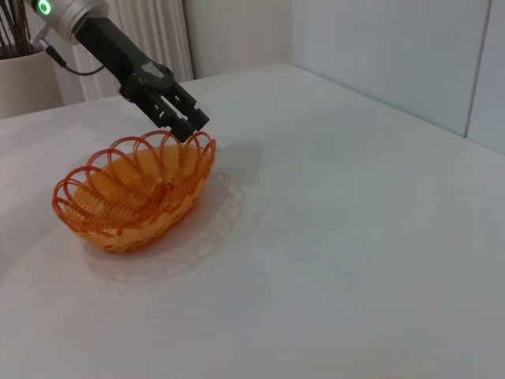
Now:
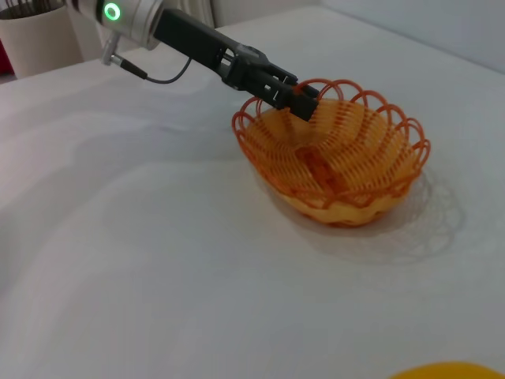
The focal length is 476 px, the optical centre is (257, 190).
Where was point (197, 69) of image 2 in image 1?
hidden
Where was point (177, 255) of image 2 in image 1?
[148, 287]
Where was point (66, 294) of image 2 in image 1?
[42, 322]
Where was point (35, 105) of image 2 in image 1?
[18, 144]
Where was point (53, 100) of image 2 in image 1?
[35, 140]
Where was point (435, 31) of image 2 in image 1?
[392, 91]
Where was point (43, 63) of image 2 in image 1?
[23, 102]
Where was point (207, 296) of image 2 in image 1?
[174, 324]
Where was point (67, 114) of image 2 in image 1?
[48, 153]
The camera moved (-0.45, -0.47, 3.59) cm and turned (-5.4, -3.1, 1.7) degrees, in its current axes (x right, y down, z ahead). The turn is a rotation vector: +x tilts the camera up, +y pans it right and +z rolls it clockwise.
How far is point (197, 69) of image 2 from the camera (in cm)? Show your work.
Match in image 1: hidden, so can't triangulate
Depth ≈ 63.1 cm
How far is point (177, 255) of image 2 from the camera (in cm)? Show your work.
Match in image 1: (148, 287)
Lens distortion: small
Without the rotation = (148, 287) rotated by (5.4, 3.1, -1.7) degrees = (178, 243)
Shift in y = 243 - 255 = -12 px
Pixels from centre = 243 - 190 = 53 px
Depth = (focal length * move down - pixels from centre * move ahead) / shift = (476 * (-0.47) - 53 * 3.59) / (-12) = (-223.72 - 190.27) / (-12) = -413.99 / (-12) = 34.5 cm
